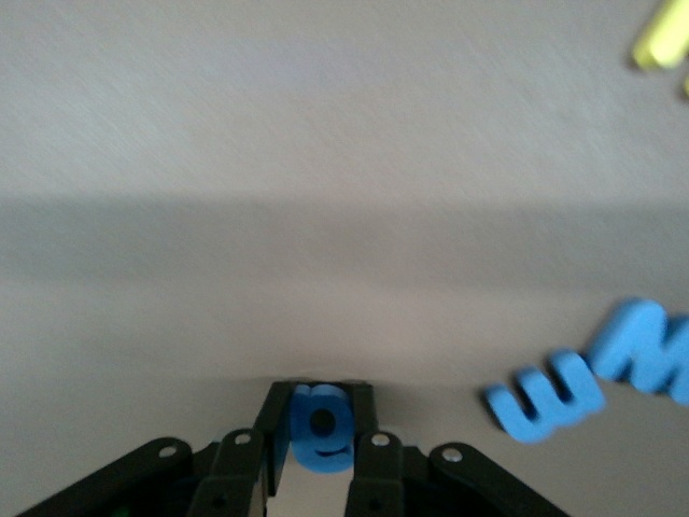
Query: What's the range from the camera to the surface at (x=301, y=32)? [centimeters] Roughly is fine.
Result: Around 14 centimetres.
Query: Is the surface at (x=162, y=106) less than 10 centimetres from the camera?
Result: No.
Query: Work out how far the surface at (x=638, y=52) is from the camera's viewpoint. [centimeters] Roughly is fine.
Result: The camera is 13 centimetres from the surface at (x=638, y=52).
